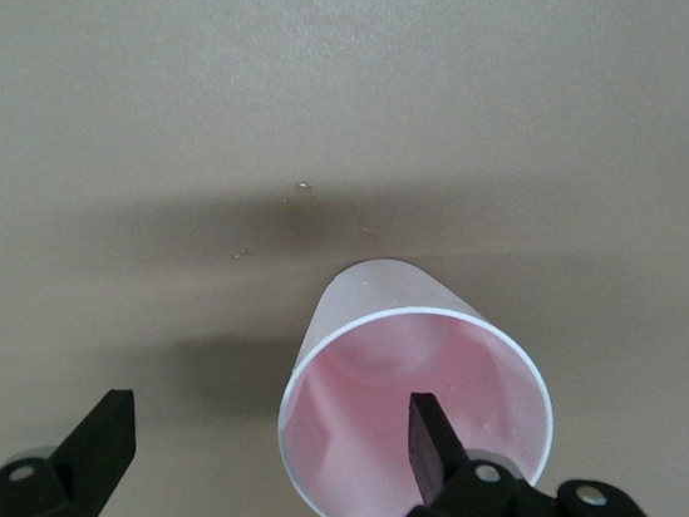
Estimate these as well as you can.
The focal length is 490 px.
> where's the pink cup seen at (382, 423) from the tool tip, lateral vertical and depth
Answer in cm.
right by 4.1 cm, down by 2.0 cm and forward by 2.6 cm
